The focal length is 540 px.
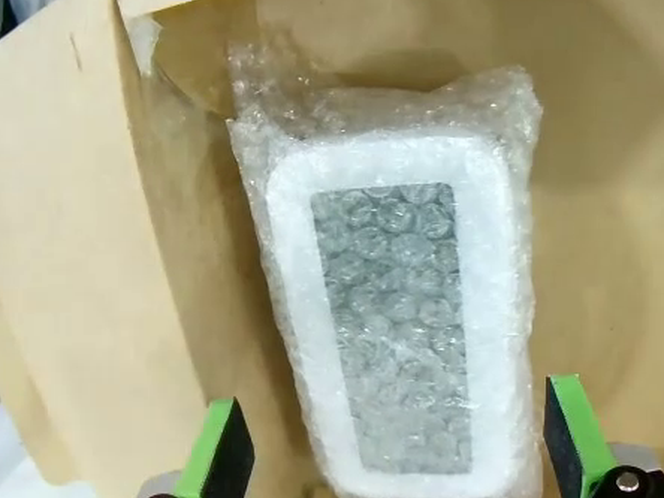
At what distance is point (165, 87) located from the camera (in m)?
0.14

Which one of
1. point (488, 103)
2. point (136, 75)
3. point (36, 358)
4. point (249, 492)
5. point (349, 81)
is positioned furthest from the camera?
point (36, 358)

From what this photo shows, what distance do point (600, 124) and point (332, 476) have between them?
0.16 m

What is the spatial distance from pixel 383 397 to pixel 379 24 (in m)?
0.13

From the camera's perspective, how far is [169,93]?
0.452 ft

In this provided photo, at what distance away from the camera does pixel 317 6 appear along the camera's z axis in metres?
0.18

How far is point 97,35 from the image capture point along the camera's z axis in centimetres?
11.9

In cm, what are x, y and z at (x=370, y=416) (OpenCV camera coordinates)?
(1.2, 5.6, 17.6)

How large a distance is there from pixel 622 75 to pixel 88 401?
233 mm

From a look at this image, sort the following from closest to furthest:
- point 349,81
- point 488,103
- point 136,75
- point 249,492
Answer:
1. point 136,75
2. point 488,103
3. point 249,492
4. point 349,81

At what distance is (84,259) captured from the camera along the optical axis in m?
0.16

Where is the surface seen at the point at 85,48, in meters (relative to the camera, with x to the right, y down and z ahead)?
(-0.064, -0.050, 0.123)

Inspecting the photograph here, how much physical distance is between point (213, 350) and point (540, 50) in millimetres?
146

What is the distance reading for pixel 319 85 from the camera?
19.3cm

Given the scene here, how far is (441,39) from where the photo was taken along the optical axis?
0.579 feet

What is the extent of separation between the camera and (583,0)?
15.8cm

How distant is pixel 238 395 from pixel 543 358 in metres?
0.13

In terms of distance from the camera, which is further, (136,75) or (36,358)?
(36,358)

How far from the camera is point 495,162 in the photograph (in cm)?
13.8

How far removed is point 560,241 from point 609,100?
0.06 metres

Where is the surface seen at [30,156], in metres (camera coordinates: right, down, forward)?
(-0.098, -0.029, 0.156)

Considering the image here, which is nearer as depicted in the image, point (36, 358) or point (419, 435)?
point (419, 435)
